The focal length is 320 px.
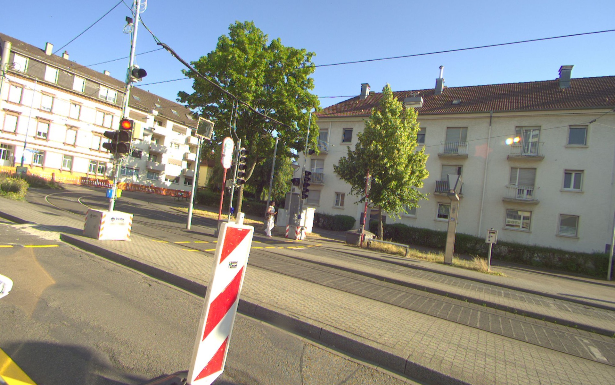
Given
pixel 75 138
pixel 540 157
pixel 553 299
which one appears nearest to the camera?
pixel 553 299

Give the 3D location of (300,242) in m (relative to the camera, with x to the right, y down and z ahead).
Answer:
(-0.38, 1.83, 14.54)

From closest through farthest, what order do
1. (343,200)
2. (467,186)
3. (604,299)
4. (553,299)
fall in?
(553,299), (604,299), (467,186), (343,200)

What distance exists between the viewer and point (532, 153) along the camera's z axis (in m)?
22.3

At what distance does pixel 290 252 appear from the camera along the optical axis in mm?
10801

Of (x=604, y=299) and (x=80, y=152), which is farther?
(x=80, y=152)

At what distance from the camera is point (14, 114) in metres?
36.5

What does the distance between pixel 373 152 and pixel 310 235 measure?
20.5ft

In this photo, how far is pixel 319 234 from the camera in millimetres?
20825

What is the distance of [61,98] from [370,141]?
4361cm

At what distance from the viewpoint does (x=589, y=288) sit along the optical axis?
1279cm

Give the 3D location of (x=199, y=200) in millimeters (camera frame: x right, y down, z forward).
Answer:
(-11274, -66, 32430)

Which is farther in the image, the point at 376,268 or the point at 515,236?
the point at 515,236

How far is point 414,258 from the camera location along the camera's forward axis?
14.1 meters

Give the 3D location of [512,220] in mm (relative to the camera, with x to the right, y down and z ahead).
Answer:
(14658, 1315, 22738)

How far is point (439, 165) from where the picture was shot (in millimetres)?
25047

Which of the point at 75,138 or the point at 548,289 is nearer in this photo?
the point at 548,289

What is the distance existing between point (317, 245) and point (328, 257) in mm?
2761

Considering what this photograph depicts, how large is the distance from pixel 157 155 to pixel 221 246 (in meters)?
48.8

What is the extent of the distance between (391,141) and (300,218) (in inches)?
230

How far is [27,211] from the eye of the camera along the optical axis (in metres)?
10.1

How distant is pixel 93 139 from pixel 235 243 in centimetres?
4331

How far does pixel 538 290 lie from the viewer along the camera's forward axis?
977 centimetres
